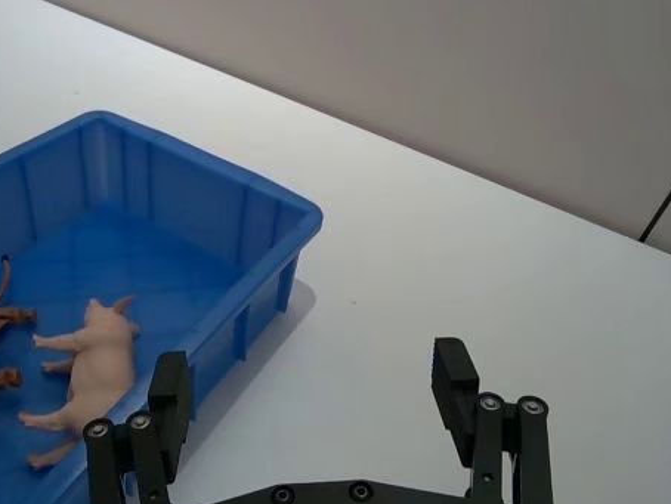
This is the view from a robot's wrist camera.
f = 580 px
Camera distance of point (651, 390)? 0.385 m
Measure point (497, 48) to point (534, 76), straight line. 0.038 m
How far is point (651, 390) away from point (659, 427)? 0.028 m
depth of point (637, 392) 0.381 m
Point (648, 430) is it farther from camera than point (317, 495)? yes
